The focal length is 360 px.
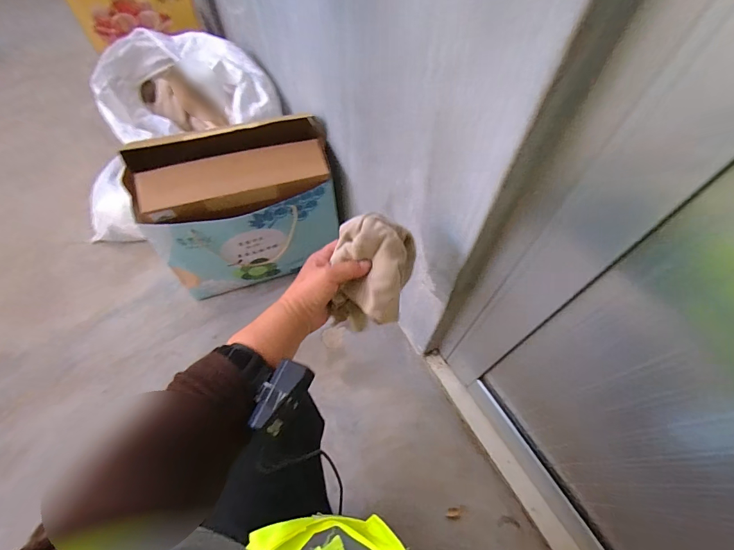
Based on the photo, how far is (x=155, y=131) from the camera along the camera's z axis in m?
0.979

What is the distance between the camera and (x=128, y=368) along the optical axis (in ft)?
2.701

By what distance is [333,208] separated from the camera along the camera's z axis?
83.5 centimetres

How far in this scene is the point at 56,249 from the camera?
3.339 ft

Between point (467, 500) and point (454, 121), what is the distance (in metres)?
0.711

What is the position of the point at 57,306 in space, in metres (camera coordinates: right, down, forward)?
(-0.823, 0.083, 0.953)

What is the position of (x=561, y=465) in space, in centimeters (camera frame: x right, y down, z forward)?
(34.6, 33.9, 63.9)

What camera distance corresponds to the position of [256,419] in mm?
318

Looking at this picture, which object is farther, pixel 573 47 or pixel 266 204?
pixel 266 204

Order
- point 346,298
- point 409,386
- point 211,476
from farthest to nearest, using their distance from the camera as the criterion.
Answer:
point 409,386 → point 346,298 → point 211,476

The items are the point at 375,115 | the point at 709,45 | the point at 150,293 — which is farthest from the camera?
the point at 150,293

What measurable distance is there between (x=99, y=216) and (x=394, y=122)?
3.139 feet

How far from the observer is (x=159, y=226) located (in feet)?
2.294

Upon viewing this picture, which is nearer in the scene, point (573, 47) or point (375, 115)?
point (573, 47)

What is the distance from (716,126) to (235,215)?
0.698m

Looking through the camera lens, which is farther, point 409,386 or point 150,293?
point 150,293

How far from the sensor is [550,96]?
0.274 metres

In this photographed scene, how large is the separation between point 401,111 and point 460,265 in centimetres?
21.7

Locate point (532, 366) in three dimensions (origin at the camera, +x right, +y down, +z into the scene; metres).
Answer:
(0.308, 0.170, 0.666)

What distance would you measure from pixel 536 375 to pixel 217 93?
1051 millimetres

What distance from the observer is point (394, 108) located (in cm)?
47.4

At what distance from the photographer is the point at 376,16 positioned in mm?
417

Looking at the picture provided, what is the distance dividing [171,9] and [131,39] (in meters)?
0.178
